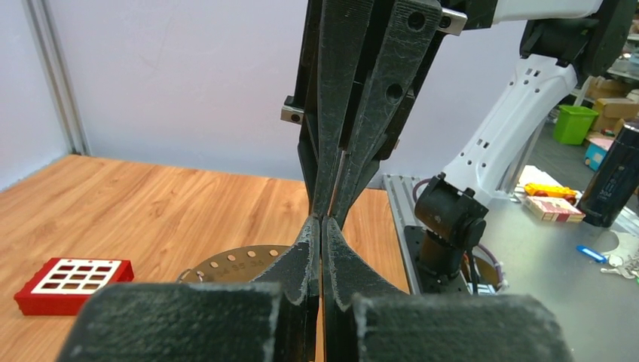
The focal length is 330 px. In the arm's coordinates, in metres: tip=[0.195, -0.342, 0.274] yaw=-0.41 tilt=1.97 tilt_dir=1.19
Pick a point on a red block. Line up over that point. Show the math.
Red block: at (54, 294)
Where the gripper would land: below the picture
Offset right in the picture ≈ -0.290 m
Offset up in the picture ≈ 0.141 m
Picture right, in the arm's axes = (cos(yaw), sin(yaw)) = (cos(-0.41), sin(-0.41)) = (0.917, -0.399)
Picture up, in the arm's axes = (-sin(yaw), cos(yaw)) = (0.399, 0.917)
Move = offset right × picture right + offset up × picture up = -0.290 × (0.917, -0.399) + 0.141 × (0.399, 0.917) = (-0.210, 0.245) m
Target = tip + move = (0.195, -0.342) + (-0.210, 0.245) = (-0.015, -0.097) m
Distance to move = √((-0.210)² + 0.245²) = 0.323 m
Lined up before the move (within 0.02 m)? 0.323 ≥ 0.02, so no
